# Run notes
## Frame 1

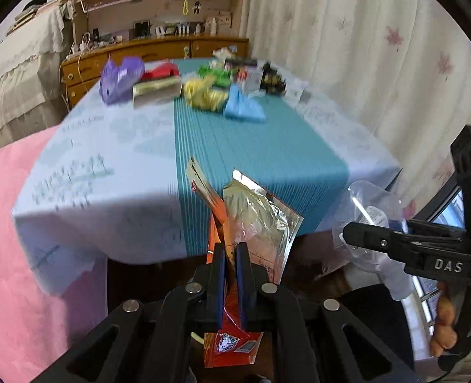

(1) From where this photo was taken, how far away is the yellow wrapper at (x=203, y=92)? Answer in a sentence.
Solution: The image puts the yellow wrapper at (x=203, y=92) at a depth of 28.4 centimetres.
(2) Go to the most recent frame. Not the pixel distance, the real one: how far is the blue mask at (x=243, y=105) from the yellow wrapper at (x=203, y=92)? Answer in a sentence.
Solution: The distance separating the blue mask at (x=243, y=105) and the yellow wrapper at (x=203, y=92) is roughly 6.7 centimetres.
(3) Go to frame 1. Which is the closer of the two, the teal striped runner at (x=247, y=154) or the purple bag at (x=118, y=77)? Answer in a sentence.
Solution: The nearer to the camera, of the teal striped runner at (x=247, y=154) and the purple bag at (x=118, y=77), is the teal striped runner.
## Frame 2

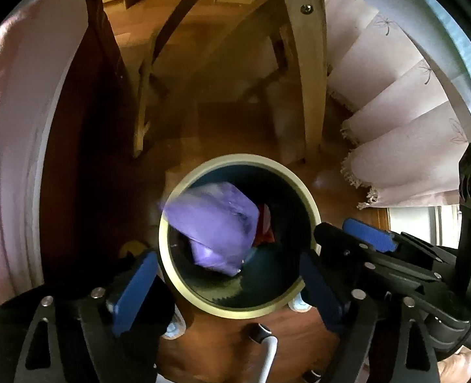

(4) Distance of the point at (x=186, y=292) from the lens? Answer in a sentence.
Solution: The image puts the point at (x=186, y=292) at a depth of 23.7 centimetres.
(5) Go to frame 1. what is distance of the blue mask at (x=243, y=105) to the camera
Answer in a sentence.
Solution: The scene depth at the blue mask at (x=243, y=105) is 30.0 centimetres.
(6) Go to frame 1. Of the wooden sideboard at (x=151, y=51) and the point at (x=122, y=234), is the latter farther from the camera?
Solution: No.
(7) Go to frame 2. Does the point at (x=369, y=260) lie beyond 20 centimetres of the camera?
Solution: No.
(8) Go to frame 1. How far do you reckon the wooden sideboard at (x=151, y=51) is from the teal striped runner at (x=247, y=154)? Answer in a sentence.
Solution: Taking depth into account, the wooden sideboard at (x=151, y=51) and the teal striped runner at (x=247, y=154) are 108.8 centimetres apart.
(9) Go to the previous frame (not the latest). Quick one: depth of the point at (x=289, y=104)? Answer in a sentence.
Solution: Along the camera's viewing axis, the point at (x=289, y=104) is 37.6 centimetres out.
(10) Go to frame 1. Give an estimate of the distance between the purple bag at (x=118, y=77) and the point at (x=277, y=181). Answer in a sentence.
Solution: The segment joining the purple bag at (x=118, y=77) and the point at (x=277, y=181) has a length of 33.6 centimetres.
